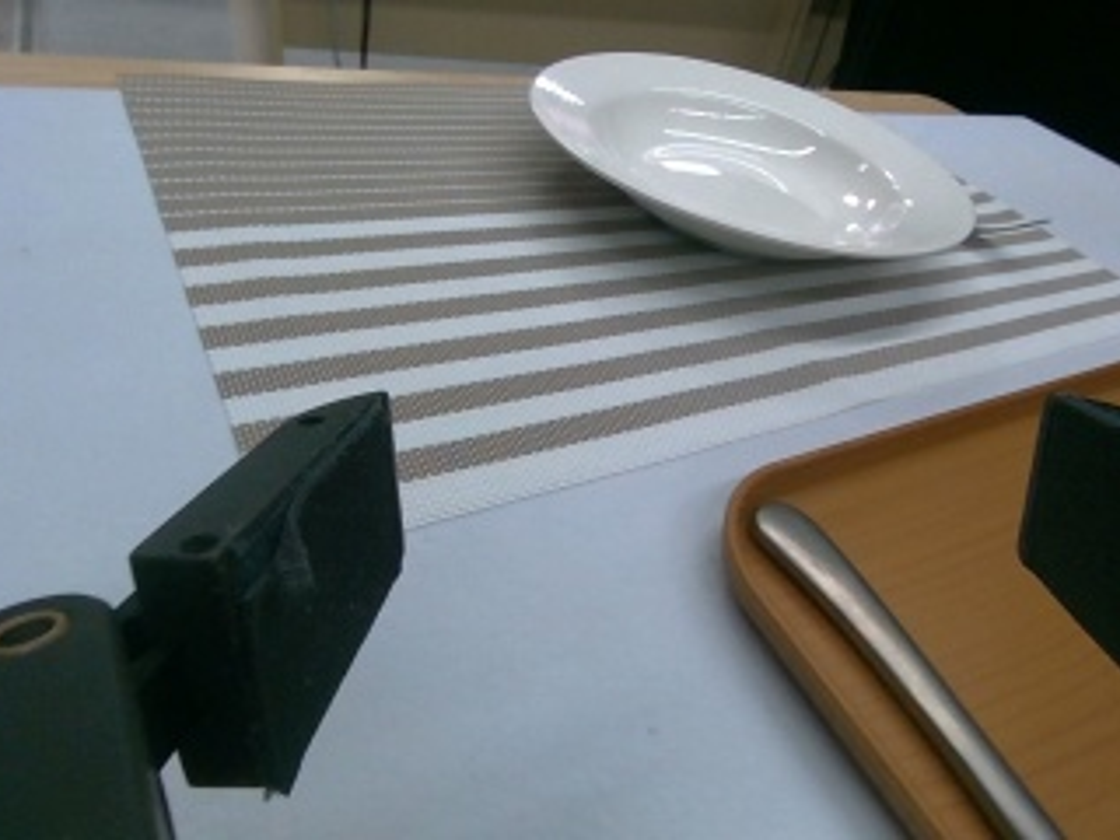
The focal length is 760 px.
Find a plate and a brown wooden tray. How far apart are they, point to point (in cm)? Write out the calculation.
Plate: pixel (743, 159), depth ~ 40.7 cm
Brown wooden tray: pixel (908, 491), depth ~ 23.6 cm
Difference in the image plane ~ 16.4 cm
Depth difference = 40.7 - 23.6 = 17.1 cm
Distance = sqrt(difference in the image plane**2 + depth difference**2) = sqrt(16.4**2 + 17.1**2) = 23.7 cm
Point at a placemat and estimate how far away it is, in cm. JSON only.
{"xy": [418, 264], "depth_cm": 27.6}
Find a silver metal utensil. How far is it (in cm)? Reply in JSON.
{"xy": [789, 533], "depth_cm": 19.9}
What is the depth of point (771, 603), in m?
0.17
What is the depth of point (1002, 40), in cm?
128.2
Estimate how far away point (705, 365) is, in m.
0.27
